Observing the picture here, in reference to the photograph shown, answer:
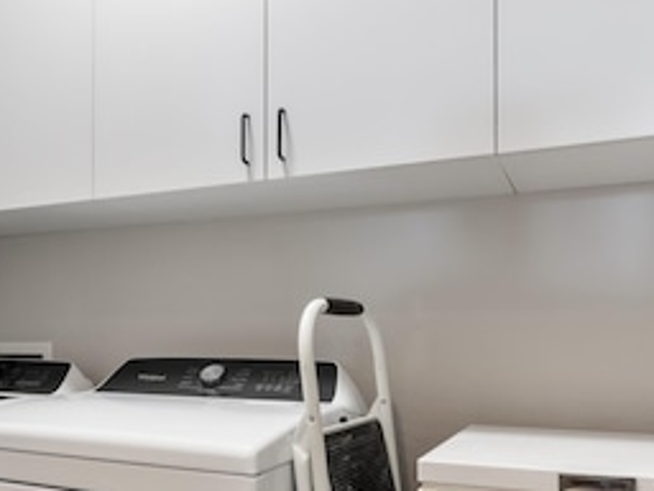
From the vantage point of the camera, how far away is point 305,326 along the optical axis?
1295mm

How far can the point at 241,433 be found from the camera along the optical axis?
1.29 m

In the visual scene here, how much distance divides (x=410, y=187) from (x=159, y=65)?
2.14ft

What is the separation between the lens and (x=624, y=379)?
1759mm

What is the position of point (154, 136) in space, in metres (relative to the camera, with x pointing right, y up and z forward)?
(-0.42, 0.26, 1.73)

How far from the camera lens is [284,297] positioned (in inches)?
79.6

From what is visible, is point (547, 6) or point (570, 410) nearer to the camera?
point (547, 6)

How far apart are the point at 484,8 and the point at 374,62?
21 centimetres

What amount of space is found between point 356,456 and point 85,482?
537 millimetres

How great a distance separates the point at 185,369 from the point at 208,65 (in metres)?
0.79

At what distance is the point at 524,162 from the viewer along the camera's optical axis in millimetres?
1578

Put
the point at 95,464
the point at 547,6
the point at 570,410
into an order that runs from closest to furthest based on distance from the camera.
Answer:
the point at 95,464 → the point at 547,6 → the point at 570,410

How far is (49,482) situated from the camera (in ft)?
4.15

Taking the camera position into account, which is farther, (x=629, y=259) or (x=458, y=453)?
(x=629, y=259)

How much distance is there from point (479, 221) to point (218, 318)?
732 millimetres

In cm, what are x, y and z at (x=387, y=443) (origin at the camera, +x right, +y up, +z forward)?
(13, -45, 165)

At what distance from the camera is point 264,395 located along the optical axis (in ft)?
5.87

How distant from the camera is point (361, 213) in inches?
77.7

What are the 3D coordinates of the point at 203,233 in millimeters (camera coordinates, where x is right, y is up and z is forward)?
(-368, 32, 2117)

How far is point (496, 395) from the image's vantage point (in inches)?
72.3

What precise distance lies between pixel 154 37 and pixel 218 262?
0.64m

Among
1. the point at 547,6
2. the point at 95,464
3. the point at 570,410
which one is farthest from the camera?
the point at 570,410

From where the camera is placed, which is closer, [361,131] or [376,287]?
[361,131]
